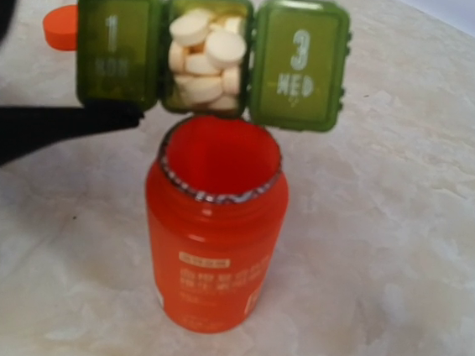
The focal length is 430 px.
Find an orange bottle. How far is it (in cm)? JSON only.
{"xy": [216, 191], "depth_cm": 13.4}
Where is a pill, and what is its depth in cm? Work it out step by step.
Pixel: (224, 46)
Opposite edges: (206, 49), (245, 49)
Size in pixels = 245 − 206 = 39 px
Actual size ≈ 1.2 cm
Distance from the camera = focal length × actual size ÷ size in pixels = 430 × 1.2 ÷ 39 = 13.2 cm
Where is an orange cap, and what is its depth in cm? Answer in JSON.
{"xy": [60, 23], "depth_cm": 33.5}
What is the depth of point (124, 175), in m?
0.262
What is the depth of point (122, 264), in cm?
22.3
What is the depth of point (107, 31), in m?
0.132
